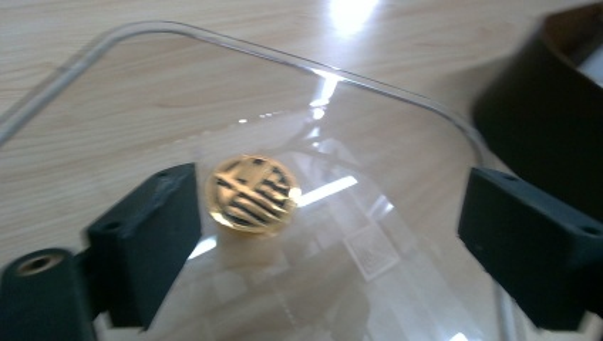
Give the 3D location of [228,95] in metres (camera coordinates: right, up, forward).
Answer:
(-0.044, 0.045, 0.184)

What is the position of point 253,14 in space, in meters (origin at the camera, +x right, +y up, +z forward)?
(-0.037, 0.121, 0.239)

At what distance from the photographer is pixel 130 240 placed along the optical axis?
61mm

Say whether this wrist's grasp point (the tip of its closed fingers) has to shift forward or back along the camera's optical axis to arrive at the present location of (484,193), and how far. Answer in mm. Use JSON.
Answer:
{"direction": "back", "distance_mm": 28}

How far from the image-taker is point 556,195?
0.176 m

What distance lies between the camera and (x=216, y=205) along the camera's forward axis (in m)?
0.107

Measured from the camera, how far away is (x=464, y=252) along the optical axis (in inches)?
6.03

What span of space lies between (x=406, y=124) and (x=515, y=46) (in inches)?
7.29

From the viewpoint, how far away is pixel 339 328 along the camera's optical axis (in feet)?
0.403

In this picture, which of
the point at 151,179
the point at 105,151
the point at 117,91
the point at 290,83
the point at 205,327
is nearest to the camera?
the point at 151,179

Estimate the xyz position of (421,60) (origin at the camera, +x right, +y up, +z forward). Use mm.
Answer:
(96, 88, 245)

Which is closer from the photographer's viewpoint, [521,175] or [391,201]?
[391,201]

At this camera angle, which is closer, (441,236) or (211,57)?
(441,236)

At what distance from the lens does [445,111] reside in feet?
0.703

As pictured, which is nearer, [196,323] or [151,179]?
[151,179]

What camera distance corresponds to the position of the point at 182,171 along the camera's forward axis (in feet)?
0.294

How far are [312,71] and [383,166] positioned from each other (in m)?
0.085

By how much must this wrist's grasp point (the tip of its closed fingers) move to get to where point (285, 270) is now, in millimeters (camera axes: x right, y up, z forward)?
(-17, -35, 18)

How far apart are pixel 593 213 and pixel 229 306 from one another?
19.3 cm

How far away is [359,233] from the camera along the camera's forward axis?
0.486 ft

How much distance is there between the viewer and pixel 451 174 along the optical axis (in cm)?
18.2

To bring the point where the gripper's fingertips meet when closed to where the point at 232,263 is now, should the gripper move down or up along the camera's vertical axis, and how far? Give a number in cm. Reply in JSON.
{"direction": "down", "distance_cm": 3.2}

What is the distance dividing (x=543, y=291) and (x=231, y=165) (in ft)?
0.323

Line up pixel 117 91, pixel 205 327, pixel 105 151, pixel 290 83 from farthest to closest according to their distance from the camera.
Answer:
pixel 290 83, pixel 117 91, pixel 105 151, pixel 205 327

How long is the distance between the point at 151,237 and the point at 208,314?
63mm

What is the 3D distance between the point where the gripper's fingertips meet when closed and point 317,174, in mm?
51

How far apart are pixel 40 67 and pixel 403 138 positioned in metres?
0.213
